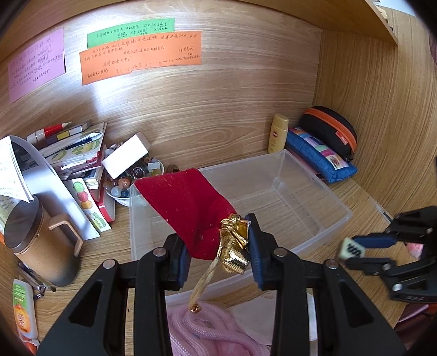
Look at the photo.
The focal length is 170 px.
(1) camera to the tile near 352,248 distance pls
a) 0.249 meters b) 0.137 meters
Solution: b)
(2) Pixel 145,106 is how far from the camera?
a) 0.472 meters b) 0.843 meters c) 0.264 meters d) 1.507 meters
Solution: c)
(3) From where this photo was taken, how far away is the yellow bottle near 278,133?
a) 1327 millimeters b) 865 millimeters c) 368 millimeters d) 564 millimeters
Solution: c)
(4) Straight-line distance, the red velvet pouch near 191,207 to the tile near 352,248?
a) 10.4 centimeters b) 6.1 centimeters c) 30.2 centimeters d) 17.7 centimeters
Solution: d)
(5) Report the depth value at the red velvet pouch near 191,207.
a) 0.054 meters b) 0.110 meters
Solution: b)
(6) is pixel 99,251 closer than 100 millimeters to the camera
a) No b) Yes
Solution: a)
